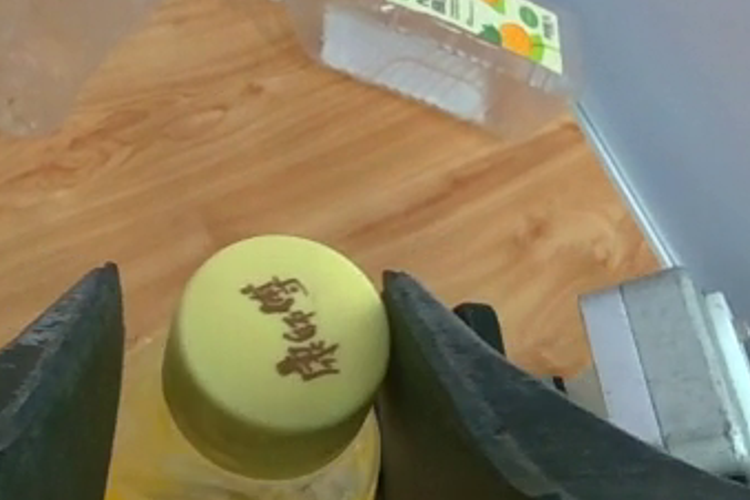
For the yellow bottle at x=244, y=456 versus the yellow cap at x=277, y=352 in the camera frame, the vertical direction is down.
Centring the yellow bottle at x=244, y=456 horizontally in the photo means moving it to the right.
